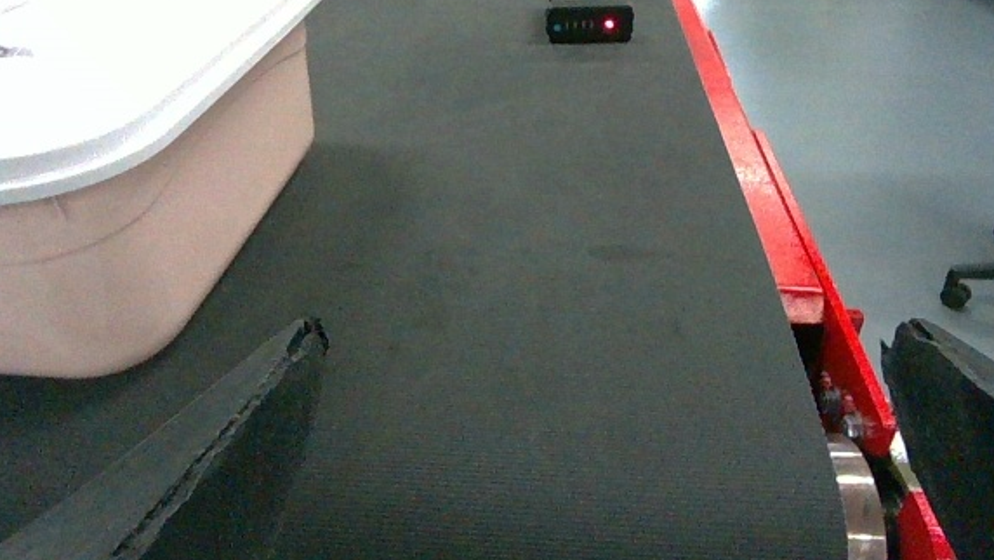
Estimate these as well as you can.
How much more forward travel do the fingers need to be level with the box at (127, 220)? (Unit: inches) 7.6
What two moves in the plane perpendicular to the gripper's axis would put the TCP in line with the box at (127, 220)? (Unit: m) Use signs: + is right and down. (-0.206, 0.109)
